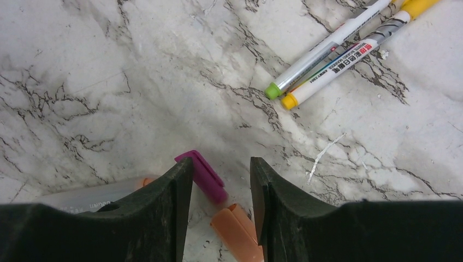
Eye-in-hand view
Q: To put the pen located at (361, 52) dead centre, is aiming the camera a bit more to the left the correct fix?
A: no
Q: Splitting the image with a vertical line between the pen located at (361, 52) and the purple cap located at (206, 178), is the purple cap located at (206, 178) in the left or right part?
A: left
